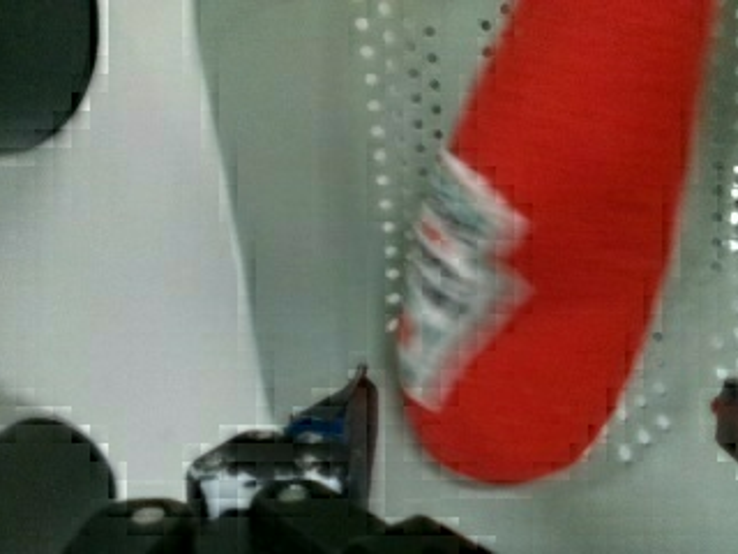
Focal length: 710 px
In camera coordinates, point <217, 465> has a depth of 11.8 cm.
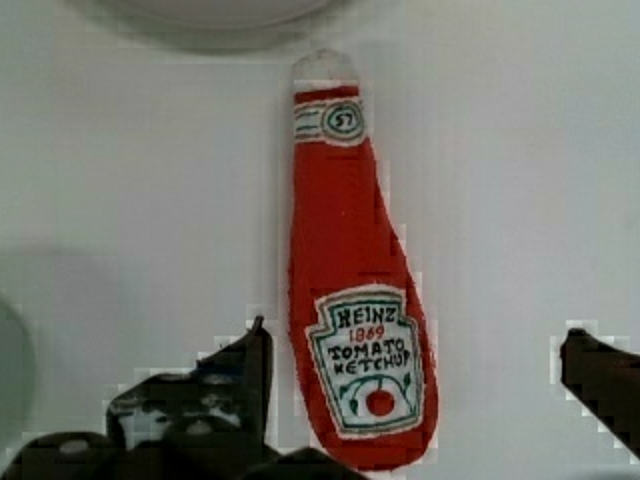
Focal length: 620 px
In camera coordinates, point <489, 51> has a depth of 32.4 cm.
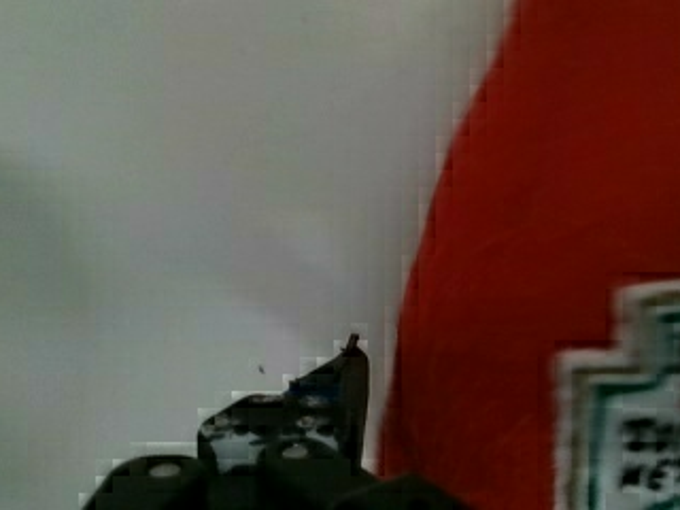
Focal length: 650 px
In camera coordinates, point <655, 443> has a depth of 14.4 cm.
